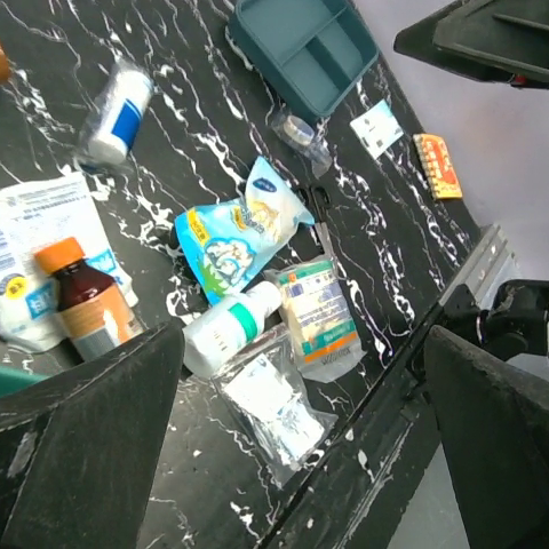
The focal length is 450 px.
1. are your jaws left of the blue packet at (229, 239)? Write 1 for yes and 0 for no.
0
2. In the camera view, which way is the blue packet at (229, 239) from the orange cap at (64, 252): left or right?
Right.
3. I'm trying to figure out the layout here. Is the blue packet at (229, 239) on the left or the right of the white pill bottle at (129, 86) in the photo?
Right.
